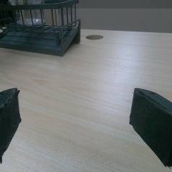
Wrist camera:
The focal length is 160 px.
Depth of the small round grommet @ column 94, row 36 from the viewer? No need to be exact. It's roughly 18 inches from the lens.
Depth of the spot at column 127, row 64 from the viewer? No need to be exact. It's roughly 12 inches from the lens.
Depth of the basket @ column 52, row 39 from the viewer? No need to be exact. It's roughly 15 inches from the lens.
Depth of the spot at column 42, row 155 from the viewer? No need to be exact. It's roughly 6 inches from the lens.
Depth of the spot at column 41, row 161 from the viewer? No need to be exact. It's roughly 6 inches from the lens.
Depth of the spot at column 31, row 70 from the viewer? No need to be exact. It's roughly 11 inches from the lens.
